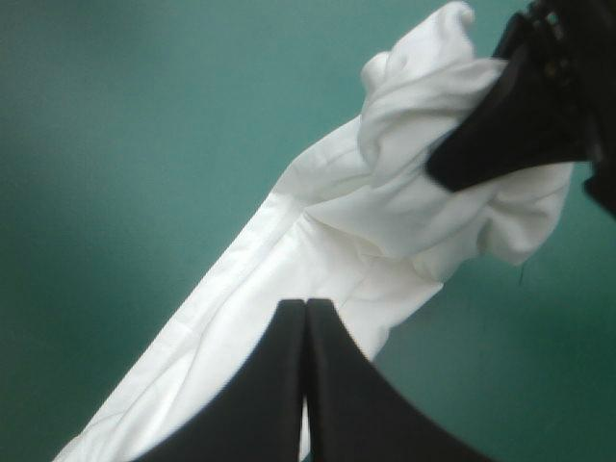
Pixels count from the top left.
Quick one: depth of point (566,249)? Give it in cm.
39.9
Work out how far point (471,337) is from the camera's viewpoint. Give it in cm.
37.4
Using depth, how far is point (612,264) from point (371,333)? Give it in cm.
21.4
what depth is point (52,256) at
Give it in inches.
14.7
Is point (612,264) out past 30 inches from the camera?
No
